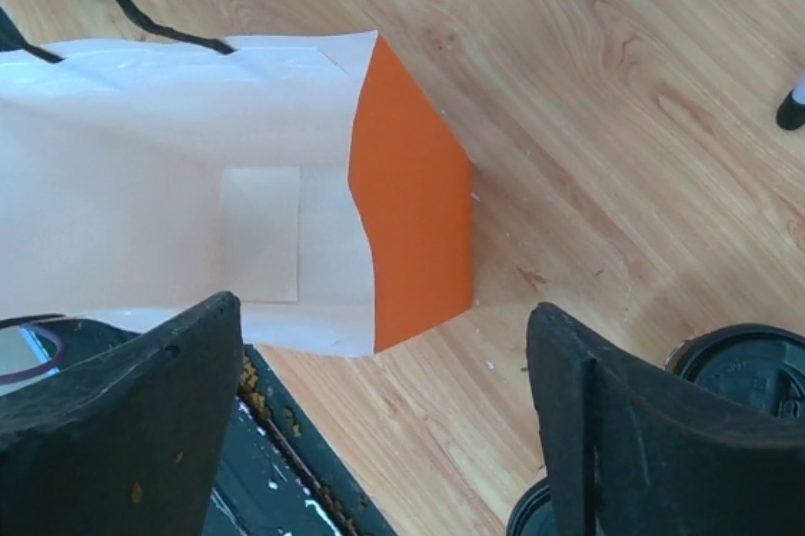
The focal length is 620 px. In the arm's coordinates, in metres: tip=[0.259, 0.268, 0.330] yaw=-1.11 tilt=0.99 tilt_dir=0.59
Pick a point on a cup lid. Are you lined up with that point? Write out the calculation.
Cup lid: at (765, 373)
Spot straight below the gripper: (486, 298)
Gap right in the image ≈ 0.150 m
Gap up in the image ≈ -0.038 m
Image right, in the arm's axes = (cos(yaw), sin(yaw)) = (cos(-1.11), sin(-1.11)) = (0.445, -0.896)
Image up, in the arm's axes = (-sin(yaw), cos(yaw)) = (0.896, 0.445)
Move = gap right · image right + gap up · image up = 0.150 · (0.445, -0.896) + (-0.038) · (0.896, 0.445) = (0.033, -0.151) m
Goal = tip + move = (0.259, 0.268) + (0.033, -0.151) = (0.292, 0.117) m
Length of the move = √(0.033² + (-0.151)²) = 0.155 m
Lined up (within 0.02 m)? 0.155 ≥ 0.02, so no
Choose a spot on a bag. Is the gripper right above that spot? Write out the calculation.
Bag: at (135, 193)
Spot straight below the gripper: (486, 298)
Gap right in the image ≈ -0.126 m
Gap up in the image ≈ 0.046 m
Image right, in the arm's axes = (cos(yaw), sin(yaw)) = (cos(-1.11), sin(-1.11)) = (0.445, -0.896)
Image up, in the arm's axes = (-sin(yaw), cos(yaw)) = (0.896, 0.445)
Move = gap right · image right + gap up · image up = -0.126 · (0.445, -0.896) + 0.046 · (0.896, 0.445) = (-0.015, 0.133) m
Goal = tip + move = (0.259, 0.268) + (-0.015, 0.133) = (0.244, 0.401) m
Length of the move = √((-0.015)² + 0.133²) = 0.134 m
Lined up (within 0.02 m)? 0.134 ≥ 0.02, so no
